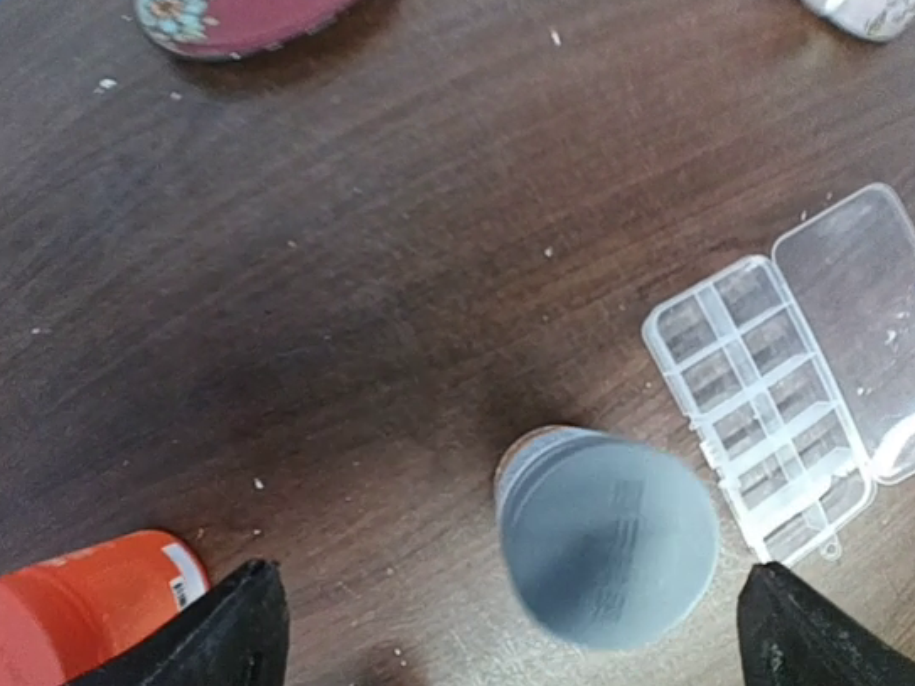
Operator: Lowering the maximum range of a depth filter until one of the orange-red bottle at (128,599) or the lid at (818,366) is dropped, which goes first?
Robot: the lid
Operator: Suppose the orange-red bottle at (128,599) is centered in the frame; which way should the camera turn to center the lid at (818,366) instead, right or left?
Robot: right
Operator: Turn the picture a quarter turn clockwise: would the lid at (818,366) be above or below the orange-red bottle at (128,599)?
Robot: below
